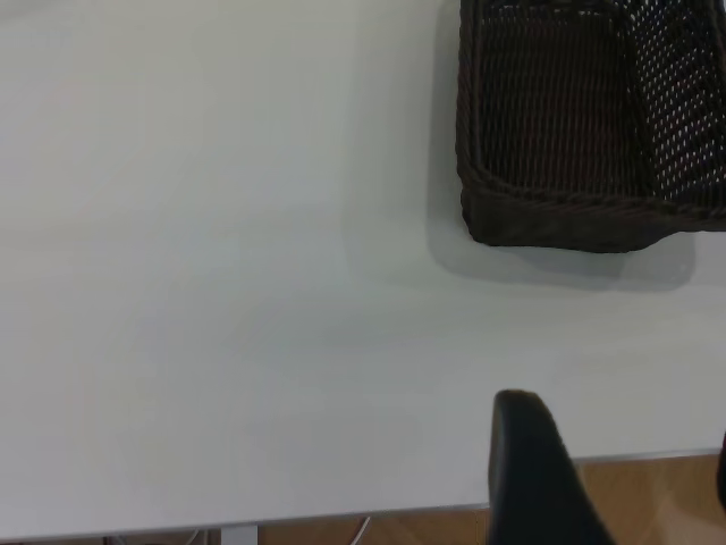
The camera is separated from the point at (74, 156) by 0.579 metres.
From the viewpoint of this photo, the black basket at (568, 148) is 0.587 metres away.
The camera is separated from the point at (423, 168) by 0.581 metres.
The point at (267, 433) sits 0.479 metres from the camera.
